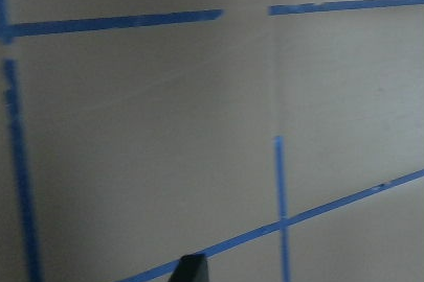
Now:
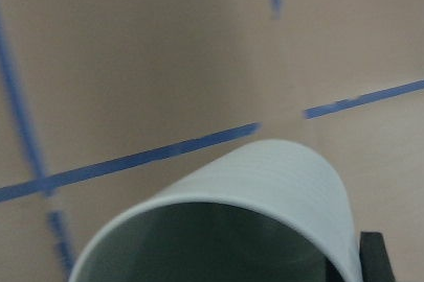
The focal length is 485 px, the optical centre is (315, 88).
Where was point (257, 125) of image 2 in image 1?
[221, 12]
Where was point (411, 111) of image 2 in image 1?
[369, 26]
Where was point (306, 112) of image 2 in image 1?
[270, 8]
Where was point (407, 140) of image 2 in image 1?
[360, 53]
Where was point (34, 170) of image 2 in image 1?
out of view
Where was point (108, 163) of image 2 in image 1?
[72, 23]
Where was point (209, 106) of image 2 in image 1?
out of view
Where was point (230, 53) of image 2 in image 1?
out of view
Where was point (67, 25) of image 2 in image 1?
out of view
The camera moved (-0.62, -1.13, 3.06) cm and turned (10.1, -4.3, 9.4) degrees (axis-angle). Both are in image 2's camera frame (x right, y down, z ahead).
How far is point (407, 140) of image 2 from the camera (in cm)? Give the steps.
Same point in image 1: (360, 53)
Lens distortion: small
Corrected for the turn = (360, 53) rotated by (-10.1, 4.3, -9.4) degrees = (398, 128)
Shift in y = 128 - 140 = -12 px
Pixels from centre = 128 - 88 = 40 px
Depth = (focal length × move down - pixels from centre × move ahead) / shift = (485 × (-1.13) - 40 × 3.06) / (-12) = (-548.05 - 122.4) / (-12) = -670.45 / (-12) = 55.9 cm
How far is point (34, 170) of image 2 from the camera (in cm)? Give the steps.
Same point in image 1: out of view, so can't triangulate
Depth by eye ≈ 36.3 cm
